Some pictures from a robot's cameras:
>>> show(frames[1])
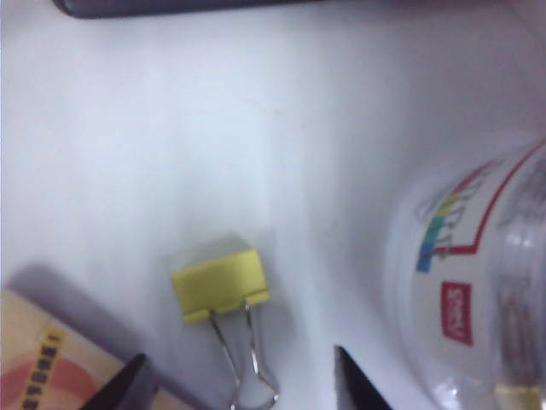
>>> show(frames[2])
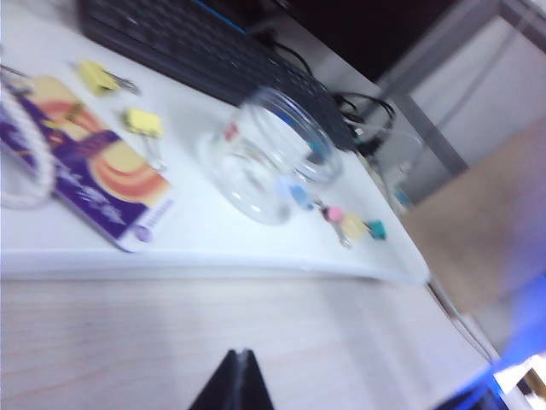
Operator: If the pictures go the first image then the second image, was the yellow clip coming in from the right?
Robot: yes
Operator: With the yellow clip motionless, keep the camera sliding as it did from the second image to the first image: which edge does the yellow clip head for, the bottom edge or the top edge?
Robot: the bottom edge
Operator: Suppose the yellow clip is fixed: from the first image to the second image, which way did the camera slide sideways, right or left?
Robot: right
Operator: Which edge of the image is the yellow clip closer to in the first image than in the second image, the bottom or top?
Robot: bottom
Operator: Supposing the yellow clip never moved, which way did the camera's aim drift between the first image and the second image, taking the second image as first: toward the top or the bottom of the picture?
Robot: the top
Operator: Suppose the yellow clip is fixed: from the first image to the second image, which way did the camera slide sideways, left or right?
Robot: right
